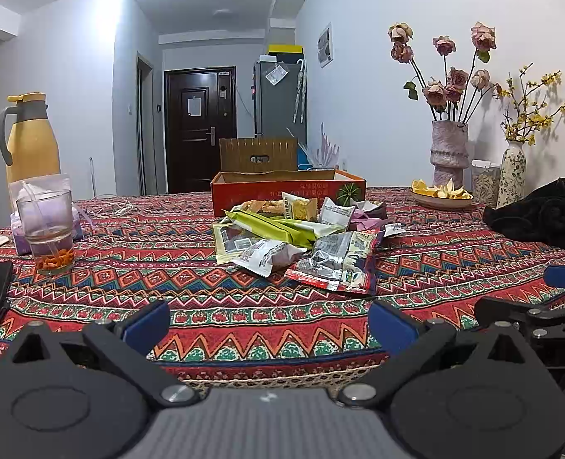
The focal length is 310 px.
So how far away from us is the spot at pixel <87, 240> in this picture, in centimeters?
46.2 centimeters

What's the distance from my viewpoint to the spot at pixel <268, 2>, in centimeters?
309.3 centimeters

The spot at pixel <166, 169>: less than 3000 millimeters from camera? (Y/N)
N

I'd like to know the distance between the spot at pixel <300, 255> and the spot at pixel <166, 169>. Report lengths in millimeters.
4775 millimeters

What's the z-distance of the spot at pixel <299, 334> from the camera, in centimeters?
24.0 centimeters

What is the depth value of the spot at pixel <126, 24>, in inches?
97.4 inches

